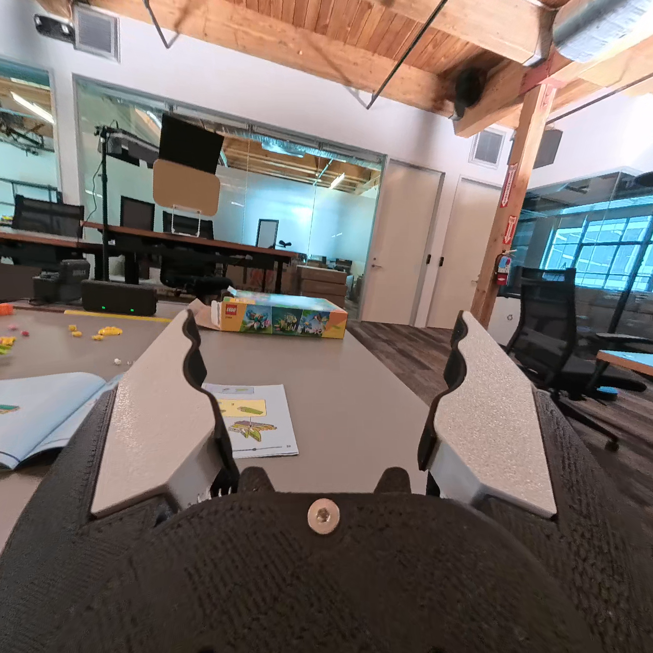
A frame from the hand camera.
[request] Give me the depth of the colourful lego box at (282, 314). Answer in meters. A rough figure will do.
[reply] 0.6m
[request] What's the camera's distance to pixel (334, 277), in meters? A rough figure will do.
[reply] 4.2m
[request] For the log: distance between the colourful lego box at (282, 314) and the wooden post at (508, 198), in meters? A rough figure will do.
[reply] 3.5m
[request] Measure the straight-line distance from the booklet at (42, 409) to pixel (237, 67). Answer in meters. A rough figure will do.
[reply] 4.4m
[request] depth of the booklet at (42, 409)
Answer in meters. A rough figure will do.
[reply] 0.2m
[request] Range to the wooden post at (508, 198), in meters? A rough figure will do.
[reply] 3.0m
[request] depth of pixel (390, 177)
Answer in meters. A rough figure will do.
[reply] 4.0m
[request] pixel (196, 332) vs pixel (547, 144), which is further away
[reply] pixel (547, 144)
